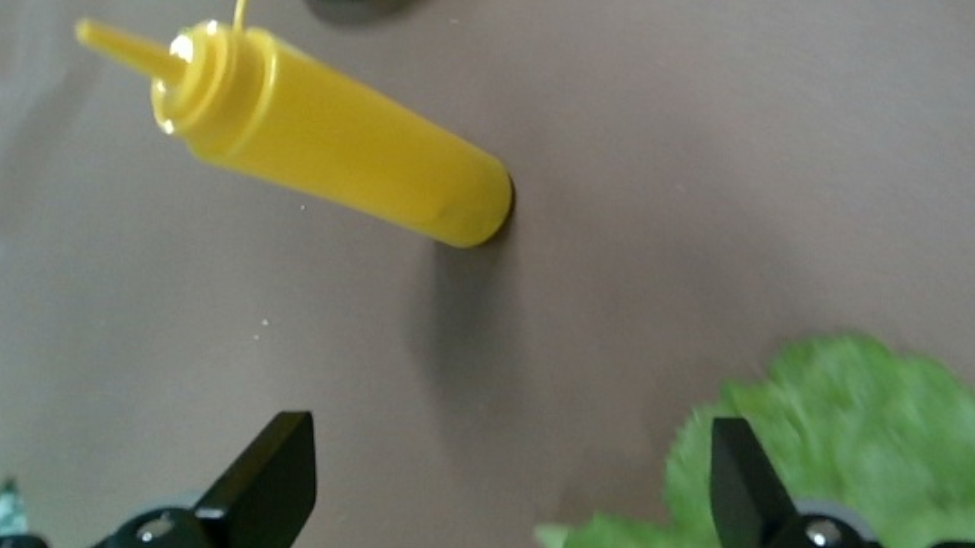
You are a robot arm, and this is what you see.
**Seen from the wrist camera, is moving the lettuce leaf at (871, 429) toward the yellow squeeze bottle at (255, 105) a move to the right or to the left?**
left

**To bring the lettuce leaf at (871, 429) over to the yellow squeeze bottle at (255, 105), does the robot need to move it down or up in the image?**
up

